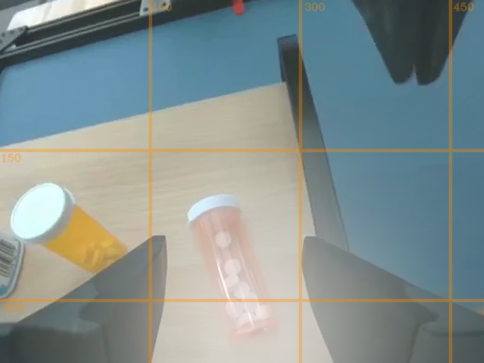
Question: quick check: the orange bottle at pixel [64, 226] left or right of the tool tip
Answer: Left.

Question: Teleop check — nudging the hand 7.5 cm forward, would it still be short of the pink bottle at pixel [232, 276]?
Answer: No.

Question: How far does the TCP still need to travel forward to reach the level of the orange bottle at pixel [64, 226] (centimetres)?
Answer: 2.8 cm.

